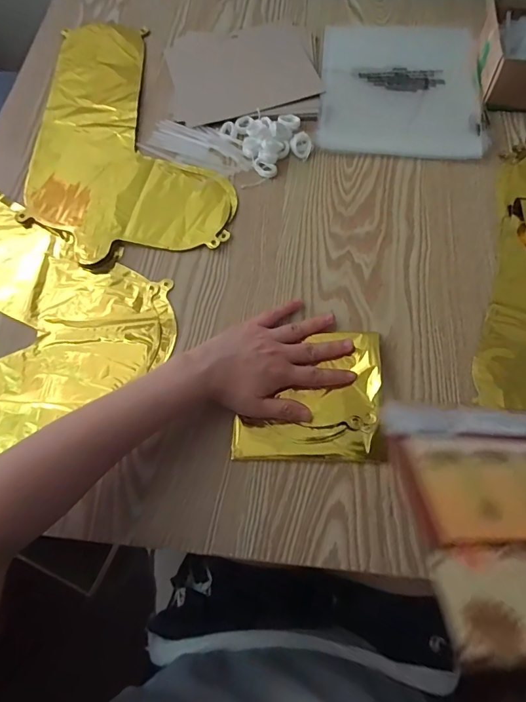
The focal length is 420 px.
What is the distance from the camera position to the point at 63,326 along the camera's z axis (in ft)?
1.536

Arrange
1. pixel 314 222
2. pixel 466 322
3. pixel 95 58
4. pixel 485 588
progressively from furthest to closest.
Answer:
pixel 95 58 > pixel 314 222 > pixel 466 322 > pixel 485 588

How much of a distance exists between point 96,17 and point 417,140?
0.537 m

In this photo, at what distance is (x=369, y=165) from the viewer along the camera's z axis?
50.0cm

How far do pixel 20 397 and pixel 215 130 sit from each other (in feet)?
1.269

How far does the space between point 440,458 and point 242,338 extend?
0.208 meters

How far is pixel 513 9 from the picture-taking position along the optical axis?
487mm

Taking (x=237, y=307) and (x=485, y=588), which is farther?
(x=237, y=307)

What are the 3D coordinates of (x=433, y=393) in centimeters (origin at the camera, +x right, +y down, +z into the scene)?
(16.9, 3.9, 40.7)

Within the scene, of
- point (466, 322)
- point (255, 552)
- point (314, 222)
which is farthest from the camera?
point (314, 222)

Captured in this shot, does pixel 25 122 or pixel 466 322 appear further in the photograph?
pixel 25 122

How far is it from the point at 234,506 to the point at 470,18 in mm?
750

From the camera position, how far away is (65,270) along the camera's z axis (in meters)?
0.490

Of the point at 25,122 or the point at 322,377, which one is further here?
the point at 25,122

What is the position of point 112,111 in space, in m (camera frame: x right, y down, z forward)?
(-0.204, -0.329, 0.558)

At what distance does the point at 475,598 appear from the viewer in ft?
0.724

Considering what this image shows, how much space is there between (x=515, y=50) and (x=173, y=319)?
56.1 cm

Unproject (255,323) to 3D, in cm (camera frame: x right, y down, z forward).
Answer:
(-0.7, -3.1, 42.6)

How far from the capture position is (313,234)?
477mm

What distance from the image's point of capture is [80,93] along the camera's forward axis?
0.571 m

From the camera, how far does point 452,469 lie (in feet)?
0.920

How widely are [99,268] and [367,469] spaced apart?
1.179ft

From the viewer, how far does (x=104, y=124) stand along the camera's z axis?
1.815 ft
